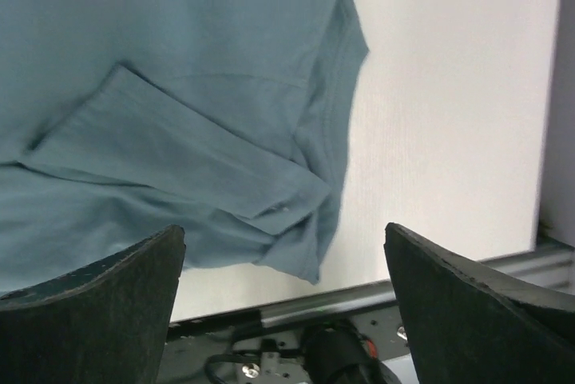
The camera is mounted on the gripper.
### Should the TCP slide left or right to align with the grey-blue cloth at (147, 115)?
Left

### fingertips to the grey-blue cloth, forward component along the gripper's axis only?
143 mm

